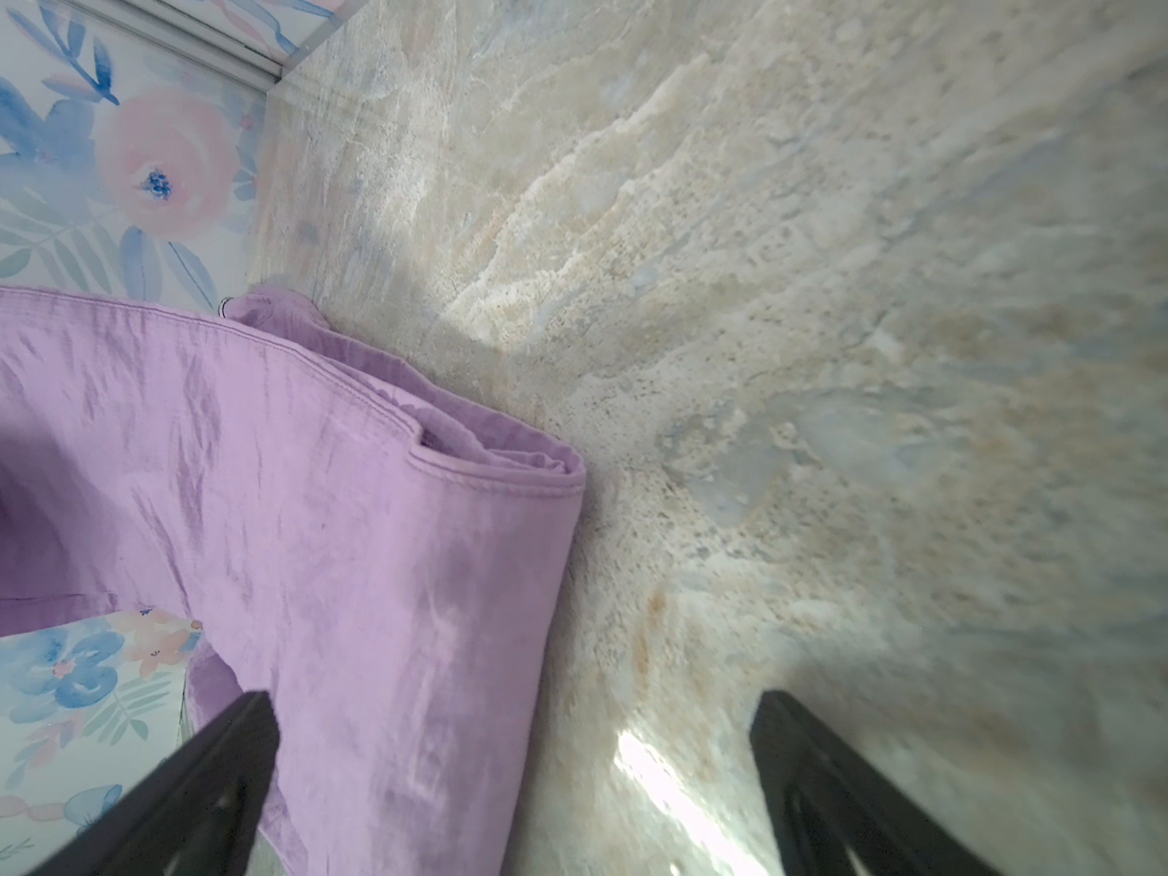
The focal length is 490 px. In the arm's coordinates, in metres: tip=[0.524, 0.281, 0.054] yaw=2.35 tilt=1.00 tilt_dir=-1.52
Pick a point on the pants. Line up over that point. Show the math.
Pants: at (230, 455)
Where the gripper would land: (648, 675)
Offset right in the image ≈ -0.217 m
Offset up in the image ≈ 0.062 m
Image right, in the arm's axes = (cos(yaw), sin(yaw)) = (cos(2.35), sin(2.35)) = (-0.703, 0.711)
Image up, in the arm's axes = (-sin(yaw), cos(yaw)) = (-0.711, -0.703)
Move = offset right · image right + offset up · image up = -0.217 · (-0.703, 0.711) + 0.062 · (-0.711, -0.703) = (0.108, -0.198) m
New position = tip + move = (0.524, 0.281) + (0.108, -0.198) = (0.632, 0.083) m
Distance to move = √(0.108² + (-0.198)²) = 0.226 m
Lined up before moving (within 0.02 m)? 0.226 ≥ 0.02, so no
